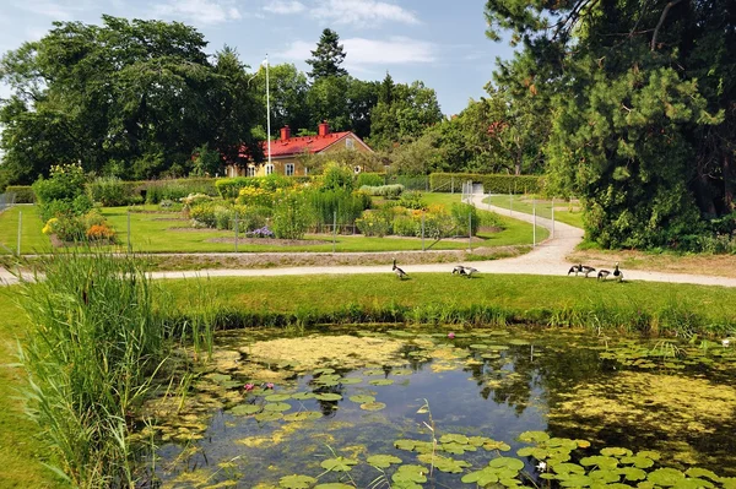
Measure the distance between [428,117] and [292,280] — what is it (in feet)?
180

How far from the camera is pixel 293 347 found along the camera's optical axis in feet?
32.5

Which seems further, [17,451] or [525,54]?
[525,54]

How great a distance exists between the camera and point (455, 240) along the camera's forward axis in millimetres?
20469

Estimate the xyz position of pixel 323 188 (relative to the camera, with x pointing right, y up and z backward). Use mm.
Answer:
(-1713, 2158, -24219)

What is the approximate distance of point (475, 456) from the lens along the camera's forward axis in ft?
19.8

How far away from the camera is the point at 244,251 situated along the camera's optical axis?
1727cm

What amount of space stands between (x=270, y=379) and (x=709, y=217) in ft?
48.7

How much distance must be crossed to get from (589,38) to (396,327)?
1139 centimetres

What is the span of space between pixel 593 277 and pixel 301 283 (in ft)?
20.8

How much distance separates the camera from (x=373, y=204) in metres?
29.7

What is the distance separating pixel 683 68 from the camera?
1725 centimetres

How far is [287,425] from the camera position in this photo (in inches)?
266

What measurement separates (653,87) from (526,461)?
12655mm

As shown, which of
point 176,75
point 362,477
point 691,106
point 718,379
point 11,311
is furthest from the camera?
point 176,75

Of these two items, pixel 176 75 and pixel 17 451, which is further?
pixel 176 75

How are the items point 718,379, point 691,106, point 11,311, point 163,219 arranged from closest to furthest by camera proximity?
point 718,379 → point 11,311 → point 691,106 → point 163,219

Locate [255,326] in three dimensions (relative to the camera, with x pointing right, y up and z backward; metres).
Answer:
(-2.08, -1.52, -11.73)

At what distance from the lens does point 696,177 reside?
18078mm

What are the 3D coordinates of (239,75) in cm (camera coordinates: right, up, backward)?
(-1127, 1489, -5569)

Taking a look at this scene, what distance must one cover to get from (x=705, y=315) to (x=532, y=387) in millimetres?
4864

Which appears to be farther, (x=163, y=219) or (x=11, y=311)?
(x=163, y=219)

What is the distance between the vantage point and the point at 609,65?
16812 mm
